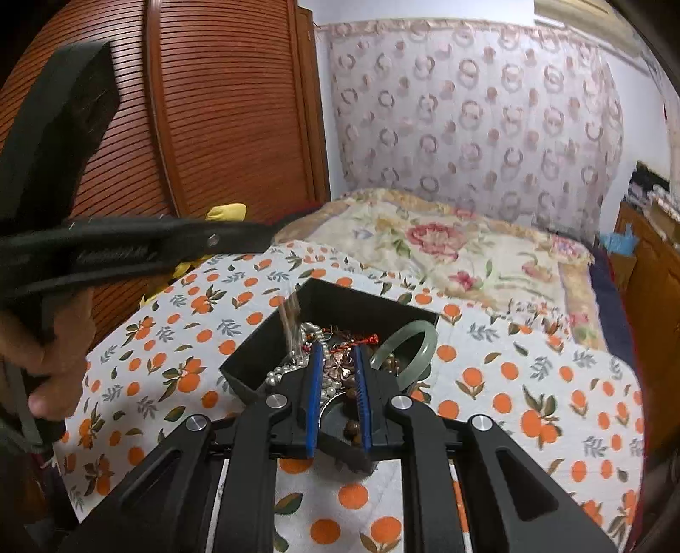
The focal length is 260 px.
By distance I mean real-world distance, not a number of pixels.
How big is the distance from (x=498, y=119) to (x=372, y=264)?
1.51 metres

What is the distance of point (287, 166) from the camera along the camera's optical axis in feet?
3.63

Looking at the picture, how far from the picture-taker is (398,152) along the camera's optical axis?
5.989 feet

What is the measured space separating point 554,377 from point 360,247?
2.700 feet

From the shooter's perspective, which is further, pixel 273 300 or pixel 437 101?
pixel 437 101

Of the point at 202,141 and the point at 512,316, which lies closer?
the point at 512,316

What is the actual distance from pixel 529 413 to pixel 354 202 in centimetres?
119.9

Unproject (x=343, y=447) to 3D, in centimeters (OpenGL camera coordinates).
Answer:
(0.3, -9.3, -13.2)

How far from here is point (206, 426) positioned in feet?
0.20

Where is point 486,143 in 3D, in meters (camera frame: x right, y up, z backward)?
(1.044, 1.010, -1.428)

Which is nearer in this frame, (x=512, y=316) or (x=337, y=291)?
(x=337, y=291)

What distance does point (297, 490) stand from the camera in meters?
0.15

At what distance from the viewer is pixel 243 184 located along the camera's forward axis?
0.93 metres

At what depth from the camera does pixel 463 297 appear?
0.70 metres

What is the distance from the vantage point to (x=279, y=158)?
41.23 inches

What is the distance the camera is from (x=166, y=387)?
22.2 cm

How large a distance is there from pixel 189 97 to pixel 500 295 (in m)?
1.19

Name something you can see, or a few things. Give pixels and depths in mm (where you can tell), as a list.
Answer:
- black jewelry box (272,336): 222 mm
- wooden wardrobe (221,106): 707 mm
- green jade bangle (419,340)
- orange-print bedspread (531,409): 169 mm
- pearl strand (279,374)
